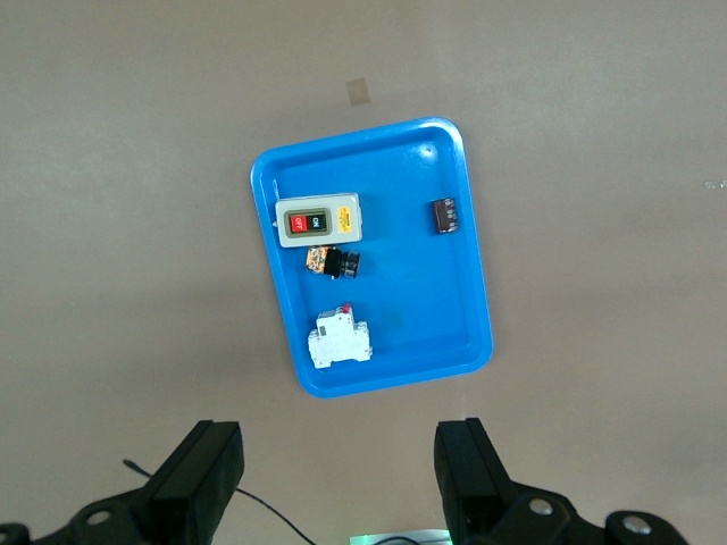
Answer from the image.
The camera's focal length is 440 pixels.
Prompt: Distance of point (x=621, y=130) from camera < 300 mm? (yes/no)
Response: No

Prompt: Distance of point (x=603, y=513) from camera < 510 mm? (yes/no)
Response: No

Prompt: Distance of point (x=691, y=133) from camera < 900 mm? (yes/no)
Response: Yes

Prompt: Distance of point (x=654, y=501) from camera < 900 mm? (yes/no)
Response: Yes

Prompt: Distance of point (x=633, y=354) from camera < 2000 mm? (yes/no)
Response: Yes

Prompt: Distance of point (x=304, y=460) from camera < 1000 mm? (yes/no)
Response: Yes

